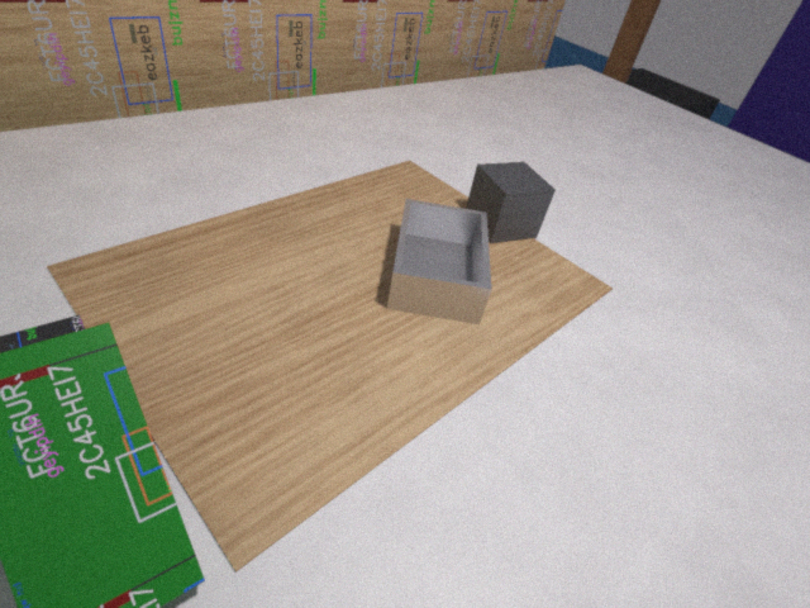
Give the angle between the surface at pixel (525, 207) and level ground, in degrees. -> 90
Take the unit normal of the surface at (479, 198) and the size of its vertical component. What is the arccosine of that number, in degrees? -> 90
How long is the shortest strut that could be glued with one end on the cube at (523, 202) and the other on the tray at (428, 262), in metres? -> 0.016
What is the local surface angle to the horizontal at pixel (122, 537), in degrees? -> 35
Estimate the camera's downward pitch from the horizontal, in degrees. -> 42
